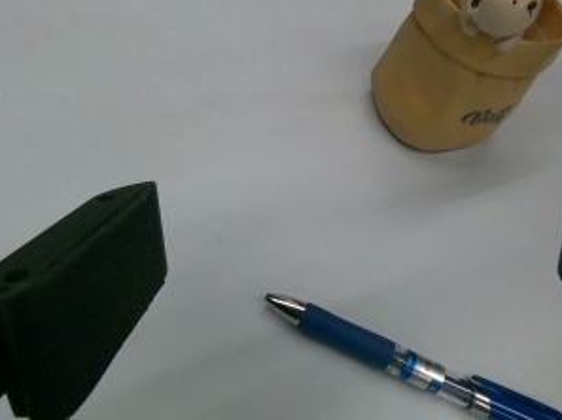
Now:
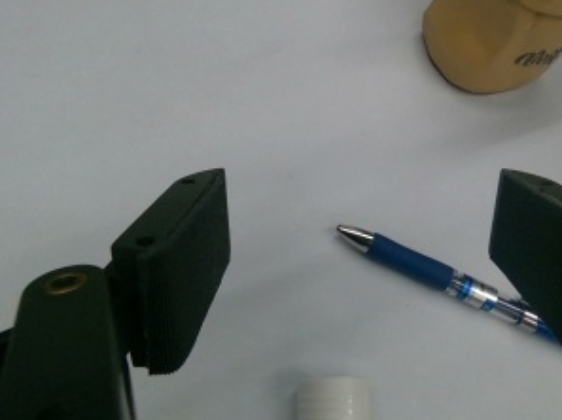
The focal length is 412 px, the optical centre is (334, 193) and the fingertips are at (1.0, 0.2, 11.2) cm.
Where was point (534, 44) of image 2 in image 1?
[479, 103]
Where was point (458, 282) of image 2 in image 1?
[401, 360]
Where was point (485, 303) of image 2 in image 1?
[431, 384]
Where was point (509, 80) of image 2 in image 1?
[458, 138]
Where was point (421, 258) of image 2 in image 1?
[358, 331]
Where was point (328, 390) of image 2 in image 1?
out of view
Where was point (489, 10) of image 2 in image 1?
[431, 69]
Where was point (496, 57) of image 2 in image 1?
[442, 115]
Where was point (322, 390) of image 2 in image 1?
out of view
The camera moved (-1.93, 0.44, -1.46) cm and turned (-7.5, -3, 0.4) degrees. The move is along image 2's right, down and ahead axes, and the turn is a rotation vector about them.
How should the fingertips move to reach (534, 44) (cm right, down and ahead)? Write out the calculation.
Same point in image 1: (479, 103)
Lens distortion: small
Corrected for the turn = (479, 103) rotated by (7.5, 3, -0.4) degrees = (509, 41)
Parallax in x = 509 - 534 = -25 px
Pixels from centre = 509 - 334 = 175 px
Depth = (focal length · move right - pixels from centre · move ahead) / parallax = (412 · (-1.93) - 175 · (-1.46)) / (-25) = (-795.16 - (-255.5)) / (-25) = -539.66 / (-25) = 21.6 cm
Right of the camera = (x - centre x) · depth / focal length = (534 - 334) · 21.6 / 412 = 10.5 cm
Down from the camera = (y - centre y) · depth / focal length = (44 - 193) · 21.6 / 412 = -7.8 cm
Offset = (right, down, depth) - fingertips = (10.5, -7.8, 21.6) - (1.0, 0.2, 11.2) = (9.5, -8.0, 10.4) cm
Between the fingers? no
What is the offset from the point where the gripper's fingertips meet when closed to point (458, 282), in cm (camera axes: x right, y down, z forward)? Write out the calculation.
Same point in image 1: (401, 360)
Lens distortion: small
Corrected for the turn = (401, 360) rotated by (7.5, 3, -0.4) degrees = (421, 301)
Parallax in x = 421 - 458 = -37 px
Pixels from centre = 421 - 334 = 87 px
Depth = (focal length · move right - pixels from centre · move ahead) / parallax = (412 · (-1.93) - 87 · (-1.46)) / (-37) = (-795.16 - (-127.02)) / (-37) = -668.14 / (-37) = 18.1 cm
Right of the camera = (x - centre x) · depth / focal length = (458 - 334) · 18.1 / 412 = 5.4 cm
Down from the camera = (y - centre y) · depth / focal length = (282 - 193) · 18.1 / 412 = 3.9 cm
Offset = (right, down, depth) - fingertips = (5.4, 3.9, 18.1) - (1.0, 0.2, 11.2) = (4.4, 3.7, 6.9) cm
Between the fingers? no
